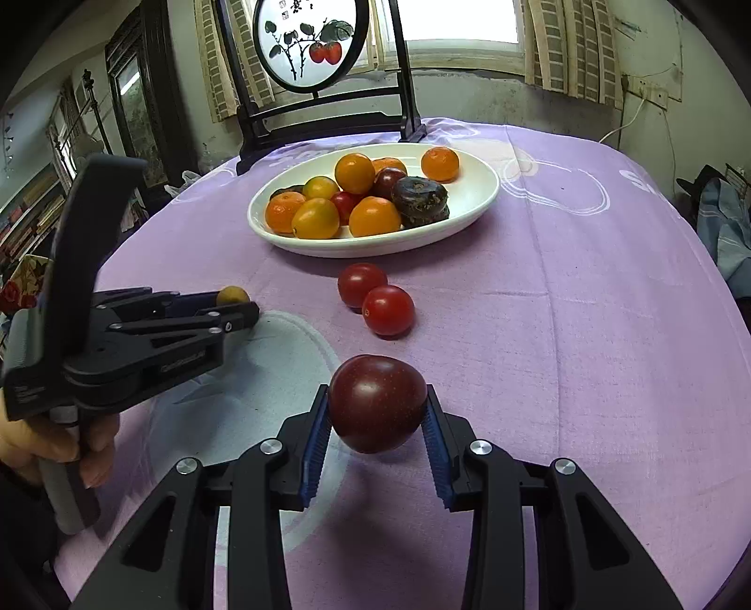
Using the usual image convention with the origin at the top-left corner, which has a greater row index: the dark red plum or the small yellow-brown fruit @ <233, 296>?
The dark red plum.
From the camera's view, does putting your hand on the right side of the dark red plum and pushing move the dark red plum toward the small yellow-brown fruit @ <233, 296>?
Yes.
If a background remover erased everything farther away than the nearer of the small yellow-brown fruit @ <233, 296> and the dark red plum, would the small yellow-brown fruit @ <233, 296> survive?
No.
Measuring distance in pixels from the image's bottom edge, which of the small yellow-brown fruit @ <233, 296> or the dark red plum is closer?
The dark red plum.
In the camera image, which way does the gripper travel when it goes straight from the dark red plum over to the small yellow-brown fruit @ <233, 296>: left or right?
Left.
